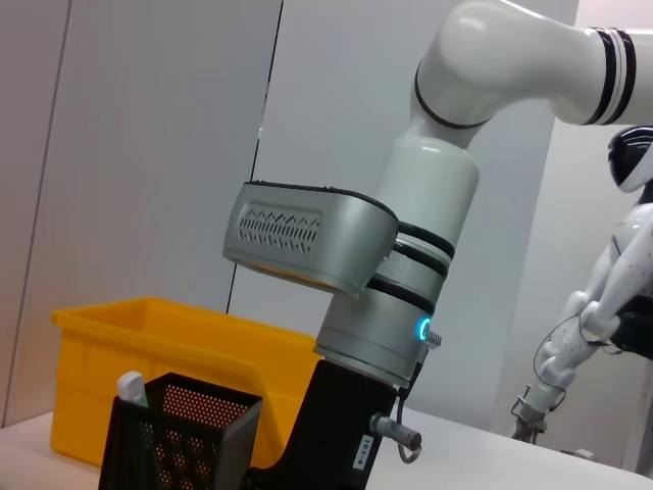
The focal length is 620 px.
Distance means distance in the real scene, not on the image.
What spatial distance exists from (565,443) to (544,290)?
1.994ft

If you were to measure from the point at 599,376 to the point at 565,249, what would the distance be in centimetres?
50.8

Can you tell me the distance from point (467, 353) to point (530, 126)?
0.316 meters

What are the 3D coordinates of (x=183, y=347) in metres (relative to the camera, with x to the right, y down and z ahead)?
(-0.104, 0.076, 0.474)

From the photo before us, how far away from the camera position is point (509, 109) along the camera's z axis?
32.85 inches

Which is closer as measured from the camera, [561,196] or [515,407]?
[515,407]

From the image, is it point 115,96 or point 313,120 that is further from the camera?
point 313,120

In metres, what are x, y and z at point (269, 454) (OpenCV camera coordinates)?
(-0.036, 0.151, 0.455)

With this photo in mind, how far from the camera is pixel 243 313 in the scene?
0.929 m

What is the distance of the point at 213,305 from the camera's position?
895 mm

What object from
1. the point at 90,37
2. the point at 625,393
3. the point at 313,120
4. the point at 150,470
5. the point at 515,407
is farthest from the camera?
the point at 625,393

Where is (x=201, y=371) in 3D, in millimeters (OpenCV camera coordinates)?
(-90, 94, 473)

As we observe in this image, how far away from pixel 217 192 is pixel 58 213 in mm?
294

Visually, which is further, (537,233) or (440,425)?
(537,233)

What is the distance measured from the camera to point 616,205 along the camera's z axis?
2.413 m

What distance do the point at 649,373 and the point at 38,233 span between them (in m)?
1.964

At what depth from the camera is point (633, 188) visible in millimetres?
1950

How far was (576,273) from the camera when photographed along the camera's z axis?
8.067ft

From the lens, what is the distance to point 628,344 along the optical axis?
6.162 feet

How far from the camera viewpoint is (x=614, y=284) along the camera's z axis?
5.948 feet

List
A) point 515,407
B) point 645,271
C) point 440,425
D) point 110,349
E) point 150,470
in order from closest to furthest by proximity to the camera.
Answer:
point 150,470, point 110,349, point 440,425, point 645,271, point 515,407

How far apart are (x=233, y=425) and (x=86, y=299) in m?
0.319

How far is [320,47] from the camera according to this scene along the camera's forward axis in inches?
35.03
